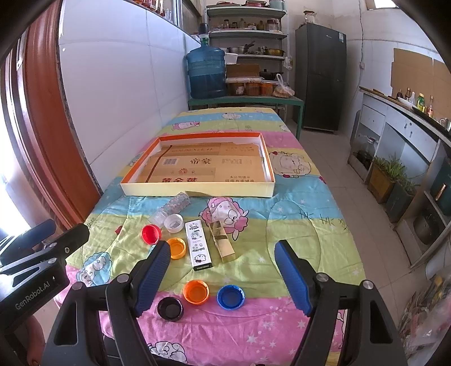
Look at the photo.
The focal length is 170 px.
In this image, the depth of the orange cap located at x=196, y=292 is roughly 18 cm.
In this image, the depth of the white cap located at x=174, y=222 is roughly 26 cm.
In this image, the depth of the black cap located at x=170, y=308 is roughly 17 cm.
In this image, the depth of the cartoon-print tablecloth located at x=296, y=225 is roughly 25 cm.
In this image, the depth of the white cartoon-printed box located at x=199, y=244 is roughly 23 cm.
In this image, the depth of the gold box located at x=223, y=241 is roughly 23 cm.
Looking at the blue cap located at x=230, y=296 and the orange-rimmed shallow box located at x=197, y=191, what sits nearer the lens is the blue cap.
